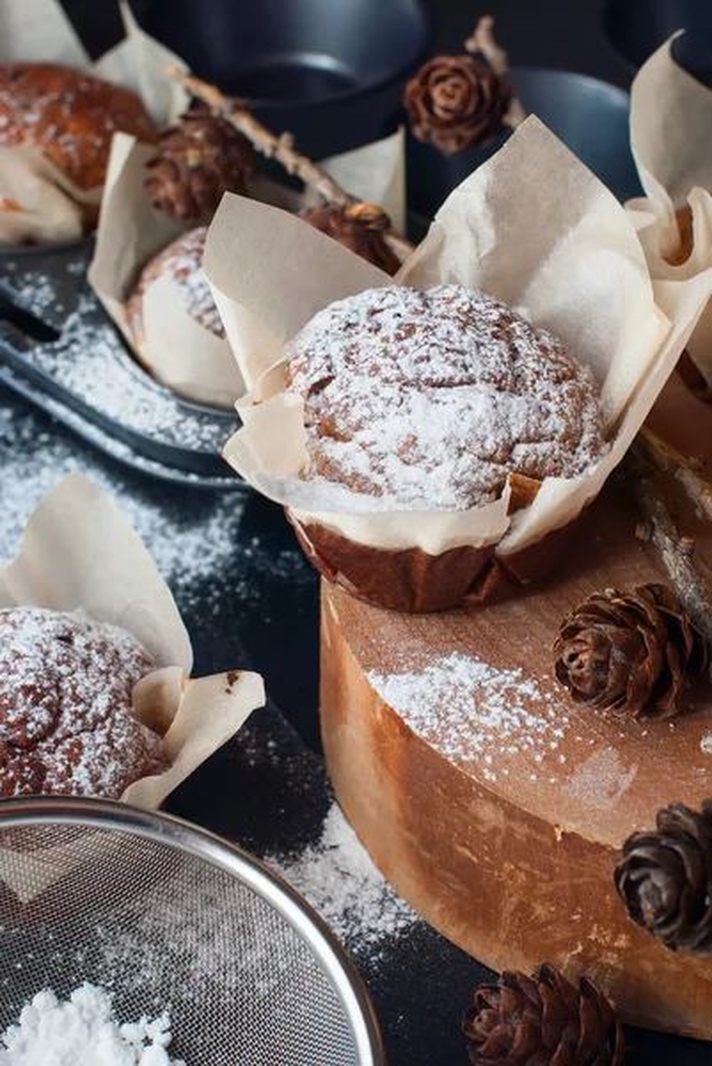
The real-world distance between the chocolate muffin at column 441, row 398 and the pine cone at column 629, row 651 is approximately 6.6cm.
Of the pine cone at column 629, row 651 and the white parchment liner at column 164, row 302, the one sitting further away is the white parchment liner.
Edge to edge, the chocolate muffin at column 441, row 398 spans 6.7cm.
